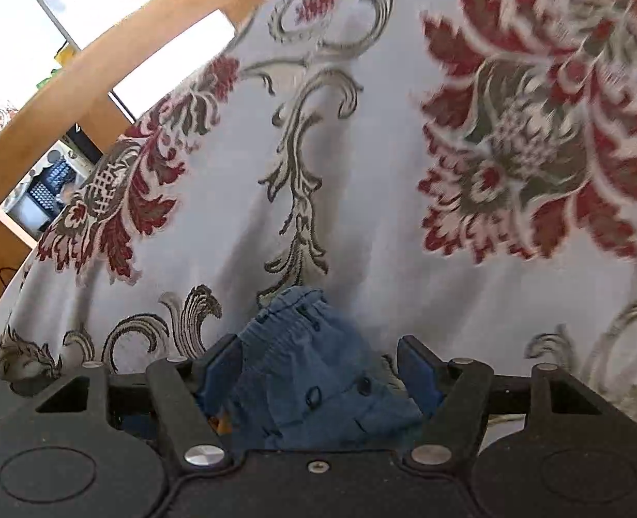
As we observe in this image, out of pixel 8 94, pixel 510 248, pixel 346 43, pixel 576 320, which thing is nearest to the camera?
pixel 576 320

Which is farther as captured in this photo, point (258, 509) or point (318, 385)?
point (318, 385)

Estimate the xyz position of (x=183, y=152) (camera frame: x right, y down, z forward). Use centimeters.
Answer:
(-8.8, -6.8, 23.3)

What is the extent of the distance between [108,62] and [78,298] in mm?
238

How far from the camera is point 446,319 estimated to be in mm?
183

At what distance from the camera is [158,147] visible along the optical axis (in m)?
0.23

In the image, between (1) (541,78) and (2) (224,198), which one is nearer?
(1) (541,78)

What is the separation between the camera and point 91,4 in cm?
99.0

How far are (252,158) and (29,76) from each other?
207.9 cm

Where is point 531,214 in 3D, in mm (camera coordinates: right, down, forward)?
(107, -22, 173)

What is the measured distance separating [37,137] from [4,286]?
0.648 ft

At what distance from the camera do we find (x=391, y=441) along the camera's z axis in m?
0.15

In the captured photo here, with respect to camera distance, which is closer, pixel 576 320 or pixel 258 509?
pixel 258 509

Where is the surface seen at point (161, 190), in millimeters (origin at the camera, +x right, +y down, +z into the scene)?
(-99, -43, 227)

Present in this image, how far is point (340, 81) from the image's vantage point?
0.20m

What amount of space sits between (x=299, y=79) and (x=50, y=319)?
238 mm

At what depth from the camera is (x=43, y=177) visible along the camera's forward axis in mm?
1648

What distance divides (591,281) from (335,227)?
0.426 feet

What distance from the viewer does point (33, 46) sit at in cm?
126.2

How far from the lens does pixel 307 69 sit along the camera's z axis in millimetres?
211

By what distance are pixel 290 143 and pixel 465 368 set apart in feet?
0.47

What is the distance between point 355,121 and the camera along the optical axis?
0.20 meters

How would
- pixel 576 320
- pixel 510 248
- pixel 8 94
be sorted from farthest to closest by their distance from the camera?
pixel 8 94
pixel 510 248
pixel 576 320
